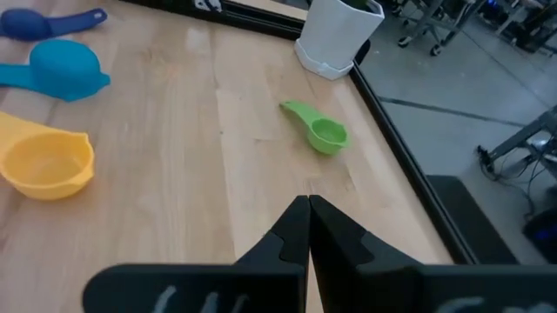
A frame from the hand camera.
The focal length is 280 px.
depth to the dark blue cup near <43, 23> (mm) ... 370
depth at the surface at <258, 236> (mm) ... 305
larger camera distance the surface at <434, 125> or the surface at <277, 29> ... surface at <434, 125>
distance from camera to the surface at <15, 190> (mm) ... 251
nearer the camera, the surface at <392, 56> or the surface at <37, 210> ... surface at <37, 210>
